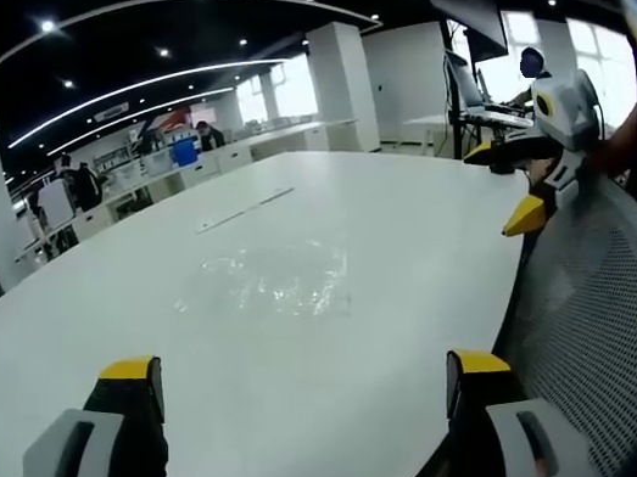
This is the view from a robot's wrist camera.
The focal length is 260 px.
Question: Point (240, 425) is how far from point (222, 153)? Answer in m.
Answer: 2.747 metres

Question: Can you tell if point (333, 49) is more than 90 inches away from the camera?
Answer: Yes

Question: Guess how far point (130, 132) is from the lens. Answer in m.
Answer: 4.505 metres

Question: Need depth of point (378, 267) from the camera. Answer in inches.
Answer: 13.5 inches

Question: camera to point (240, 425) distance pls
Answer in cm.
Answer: 17.2 centimetres

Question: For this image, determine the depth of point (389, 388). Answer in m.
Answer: 0.188 metres

